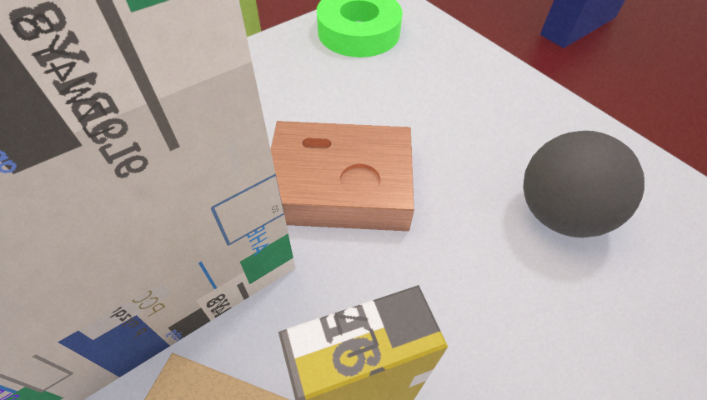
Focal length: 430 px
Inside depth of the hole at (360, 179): 3 millimetres
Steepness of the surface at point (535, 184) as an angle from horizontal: 79°
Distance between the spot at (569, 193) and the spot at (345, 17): 243 millimetres
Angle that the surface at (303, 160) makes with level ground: 0°
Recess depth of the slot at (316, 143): 8 millimetres
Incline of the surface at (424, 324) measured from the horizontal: 0°
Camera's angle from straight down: 36°
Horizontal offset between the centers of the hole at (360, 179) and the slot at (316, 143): 38 millimetres
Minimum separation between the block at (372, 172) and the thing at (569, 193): 61 millimetres
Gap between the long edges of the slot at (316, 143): 8 millimetres
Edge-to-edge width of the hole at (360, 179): 23 millimetres
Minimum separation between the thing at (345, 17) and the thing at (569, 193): 155 millimetres
